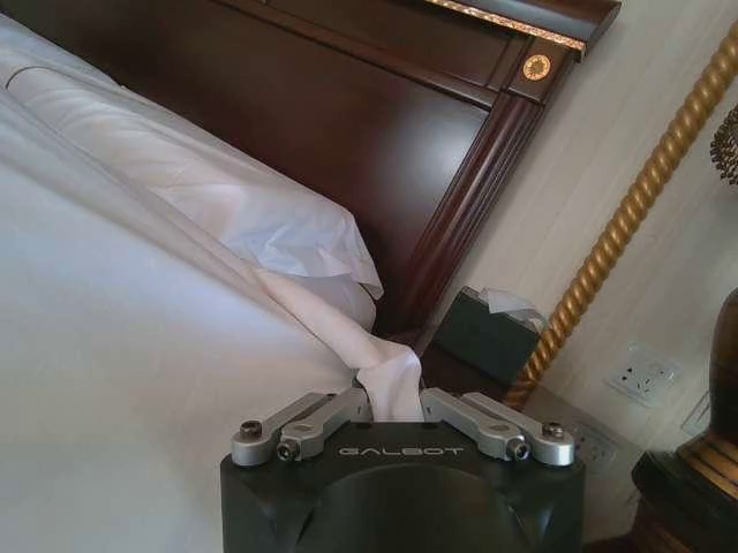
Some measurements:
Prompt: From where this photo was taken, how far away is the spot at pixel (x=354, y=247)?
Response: roughly 32.7 inches

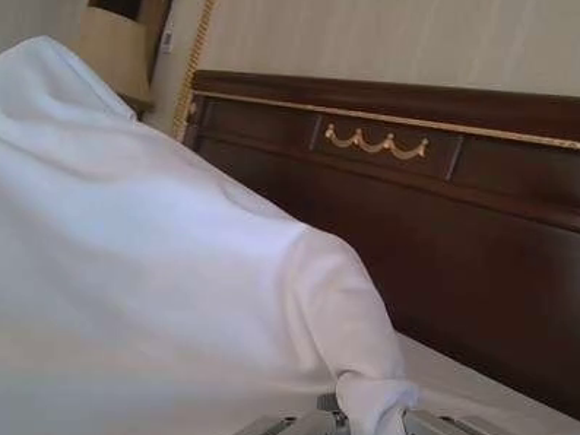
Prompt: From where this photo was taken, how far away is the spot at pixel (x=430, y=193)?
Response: roughly 46.7 inches

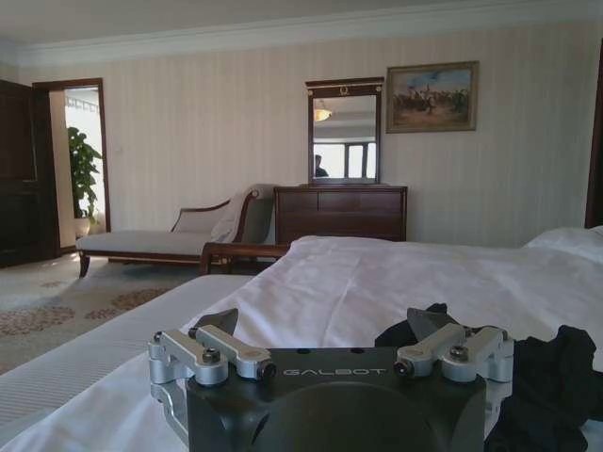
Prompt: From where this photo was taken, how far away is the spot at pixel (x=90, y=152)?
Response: roughly 182.1 inches

